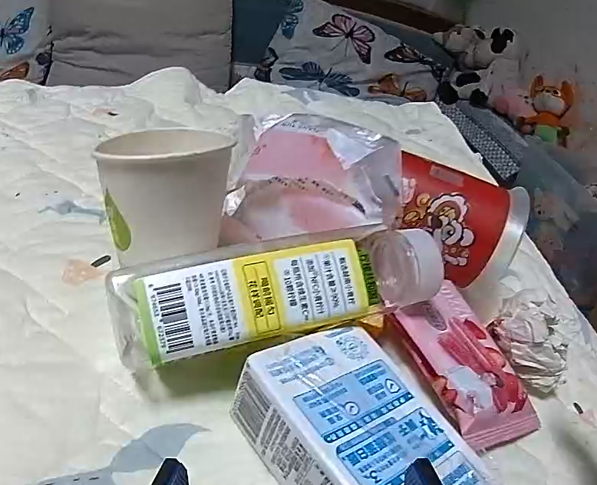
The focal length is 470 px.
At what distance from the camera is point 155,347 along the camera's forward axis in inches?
6.98

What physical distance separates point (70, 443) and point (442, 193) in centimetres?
24.8

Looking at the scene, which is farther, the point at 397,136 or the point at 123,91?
the point at 397,136

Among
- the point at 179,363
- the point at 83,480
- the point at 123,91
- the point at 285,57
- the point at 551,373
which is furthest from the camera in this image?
the point at 285,57

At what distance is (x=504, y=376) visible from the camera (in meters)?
0.24

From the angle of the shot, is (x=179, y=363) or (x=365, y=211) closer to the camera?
(x=179, y=363)

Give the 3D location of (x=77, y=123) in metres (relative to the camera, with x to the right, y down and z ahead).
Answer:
(-0.216, -0.129, 0.428)

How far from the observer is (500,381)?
234 mm

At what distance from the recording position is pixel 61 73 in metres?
1.34

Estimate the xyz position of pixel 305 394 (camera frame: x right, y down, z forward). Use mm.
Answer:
(3, 59, 176)

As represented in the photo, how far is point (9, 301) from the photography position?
23.2 centimetres

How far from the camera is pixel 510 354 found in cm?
25.7

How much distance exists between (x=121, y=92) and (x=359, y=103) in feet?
0.98

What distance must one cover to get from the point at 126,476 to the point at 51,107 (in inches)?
16.78

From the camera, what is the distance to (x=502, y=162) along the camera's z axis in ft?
4.30

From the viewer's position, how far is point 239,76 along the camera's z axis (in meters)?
1.57

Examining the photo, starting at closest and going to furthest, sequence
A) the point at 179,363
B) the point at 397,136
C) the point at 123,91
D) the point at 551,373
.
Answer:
the point at 179,363 → the point at 551,373 → the point at 123,91 → the point at 397,136

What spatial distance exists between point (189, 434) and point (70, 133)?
0.34 m

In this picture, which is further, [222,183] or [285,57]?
[285,57]

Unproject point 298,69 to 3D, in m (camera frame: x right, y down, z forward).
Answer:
(0.000, -0.577, 1.494)

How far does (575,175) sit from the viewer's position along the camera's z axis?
1.11 meters

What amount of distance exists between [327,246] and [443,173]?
0.12 m

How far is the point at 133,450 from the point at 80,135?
1.073ft
